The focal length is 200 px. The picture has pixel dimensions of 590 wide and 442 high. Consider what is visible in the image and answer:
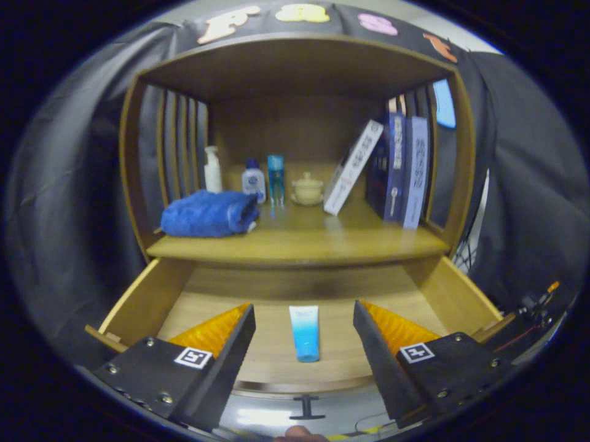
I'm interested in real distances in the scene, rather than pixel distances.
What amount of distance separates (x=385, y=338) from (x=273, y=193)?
0.47 m

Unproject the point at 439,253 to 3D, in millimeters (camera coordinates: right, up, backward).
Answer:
(243, -60, -272)

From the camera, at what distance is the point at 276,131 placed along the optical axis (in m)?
0.52

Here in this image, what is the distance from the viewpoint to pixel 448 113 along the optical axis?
0.50 meters

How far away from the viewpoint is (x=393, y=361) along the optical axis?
0.06 m

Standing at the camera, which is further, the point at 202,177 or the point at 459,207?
the point at 202,177

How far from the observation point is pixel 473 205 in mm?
732

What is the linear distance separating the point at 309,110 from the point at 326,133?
0.318 feet

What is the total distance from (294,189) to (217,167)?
212 millimetres

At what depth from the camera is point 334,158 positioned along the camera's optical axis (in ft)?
1.82

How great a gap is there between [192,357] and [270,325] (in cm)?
23.6

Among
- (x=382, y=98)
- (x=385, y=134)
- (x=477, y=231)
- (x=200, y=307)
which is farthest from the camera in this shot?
(x=477, y=231)

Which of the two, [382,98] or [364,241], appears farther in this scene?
[382,98]

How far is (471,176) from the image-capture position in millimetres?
213

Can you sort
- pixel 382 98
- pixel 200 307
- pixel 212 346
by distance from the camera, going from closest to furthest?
1. pixel 212 346
2. pixel 200 307
3. pixel 382 98

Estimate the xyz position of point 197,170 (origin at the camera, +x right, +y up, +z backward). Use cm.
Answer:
(-25.5, 15.2, -46.9)

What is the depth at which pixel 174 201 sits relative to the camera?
37.7 cm

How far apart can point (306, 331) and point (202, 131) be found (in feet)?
1.98

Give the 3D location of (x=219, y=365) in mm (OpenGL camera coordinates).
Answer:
(-36, -74, -63)

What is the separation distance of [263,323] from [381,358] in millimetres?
241

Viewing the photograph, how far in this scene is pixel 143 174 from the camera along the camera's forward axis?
547 millimetres

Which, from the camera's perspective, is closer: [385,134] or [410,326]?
[410,326]

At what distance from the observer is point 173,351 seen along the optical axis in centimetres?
6.1
